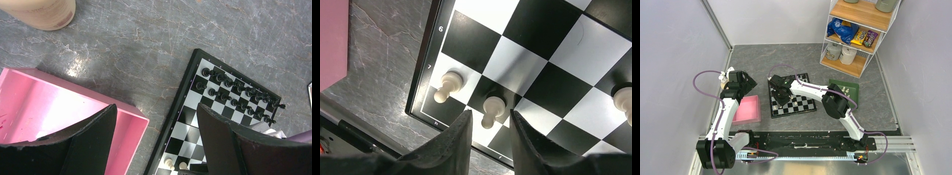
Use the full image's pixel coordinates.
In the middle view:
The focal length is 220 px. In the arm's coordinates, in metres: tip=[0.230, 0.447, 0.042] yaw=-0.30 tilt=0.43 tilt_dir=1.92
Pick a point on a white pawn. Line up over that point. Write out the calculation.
White pawn: at (492, 109)
Going straight down, the gripper lands at: (490, 115)
Error right in the image ≈ 0.001 m
Error up in the image ≈ 0.003 m
Image right, in the arm's axes = (cos(yaw), sin(yaw)) = (cos(-0.30), sin(-0.30)) = (0.955, -0.296)
Image up, in the arm's axes = (-sin(yaw), cos(yaw)) = (0.296, 0.955)
Move = error right × image right + error up × image up = 0.001 × (0.955, -0.296) + 0.003 × (0.296, 0.955) = (0.002, 0.003) m
New position = tip + move = (0.230, 0.447) + (0.002, 0.003) = (0.232, 0.450) m
Length of the move = √(0.002² + 0.003²) = 0.004 m
Lined up before moving (within 0.02 m)? 0.004 < 0.02, so yes
